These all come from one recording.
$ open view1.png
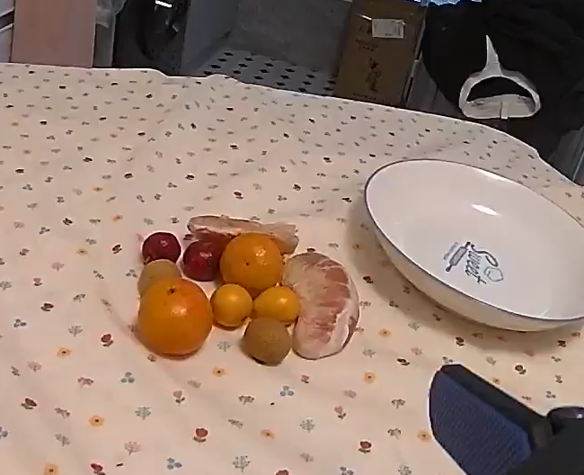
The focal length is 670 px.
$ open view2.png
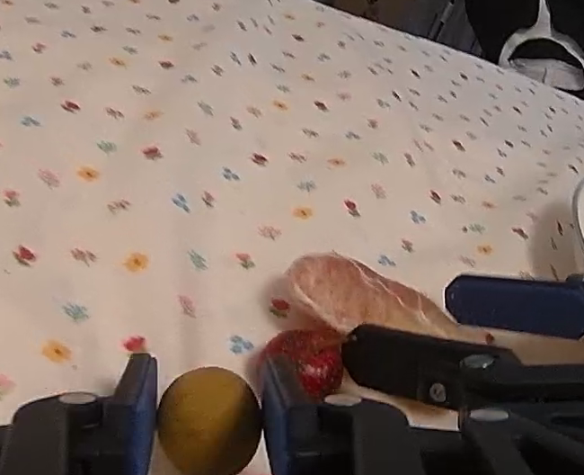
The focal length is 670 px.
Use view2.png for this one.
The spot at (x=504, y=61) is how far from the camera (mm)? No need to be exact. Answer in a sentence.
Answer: From where the picture was taken, the spot at (x=504, y=61) is about 1160 mm away.
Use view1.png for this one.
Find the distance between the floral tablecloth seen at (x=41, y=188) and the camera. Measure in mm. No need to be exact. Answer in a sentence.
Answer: Looking through the camera, the floral tablecloth seen at (x=41, y=188) is about 470 mm away.
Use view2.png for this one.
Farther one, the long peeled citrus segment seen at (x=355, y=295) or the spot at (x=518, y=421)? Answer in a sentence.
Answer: Between the long peeled citrus segment seen at (x=355, y=295) and the spot at (x=518, y=421), the greater distance from the camera belongs to the long peeled citrus segment seen at (x=355, y=295).
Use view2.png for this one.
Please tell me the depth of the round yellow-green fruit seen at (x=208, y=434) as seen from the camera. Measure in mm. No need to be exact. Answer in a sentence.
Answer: Relative to the camera, the round yellow-green fruit seen at (x=208, y=434) sits at a depth of 127 mm.
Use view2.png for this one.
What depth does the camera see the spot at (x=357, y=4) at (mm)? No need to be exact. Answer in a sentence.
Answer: Measured from the camera, the spot at (x=357, y=4) is 2399 mm away.
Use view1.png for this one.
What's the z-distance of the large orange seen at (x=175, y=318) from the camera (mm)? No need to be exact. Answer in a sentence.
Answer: From the lens, the large orange seen at (x=175, y=318) is about 356 mm away.
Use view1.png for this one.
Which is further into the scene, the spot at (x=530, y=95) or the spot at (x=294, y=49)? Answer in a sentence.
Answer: Looking at the spot at (x=530, y=95) and the spot at (x=294, y=49), the one further back is the spot at (x=294, y=49).
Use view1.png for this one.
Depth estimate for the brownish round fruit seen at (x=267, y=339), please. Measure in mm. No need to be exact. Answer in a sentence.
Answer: The picture puts the brownish round fruit seen at (x=267, y=339) at a depth of 373 mm.
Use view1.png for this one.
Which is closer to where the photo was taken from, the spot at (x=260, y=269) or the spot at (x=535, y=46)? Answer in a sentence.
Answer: Looking at the spot at (x=260, y=269) and the spot at (x=535, y=46), the camera sits closer to the spot at (x=260, y=269).
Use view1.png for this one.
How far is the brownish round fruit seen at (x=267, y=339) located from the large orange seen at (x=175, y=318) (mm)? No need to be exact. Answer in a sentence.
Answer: The distance separating the brownish round fruit seen at (x=267, y=339) and the large orange seen at (x=175, y=318) is roughly 54 mm.
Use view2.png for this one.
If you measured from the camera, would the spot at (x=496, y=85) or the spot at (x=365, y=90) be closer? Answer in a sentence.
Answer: Between the spot at (x=365, y=90) and the spot at (x=496, y=85), the nearer to the camera turns out to be the spot at (x=365, y=90).
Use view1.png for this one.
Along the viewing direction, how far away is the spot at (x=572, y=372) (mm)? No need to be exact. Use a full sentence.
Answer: The camera's distance to the spot at (x=572, y=372) comes out to 432 mm.
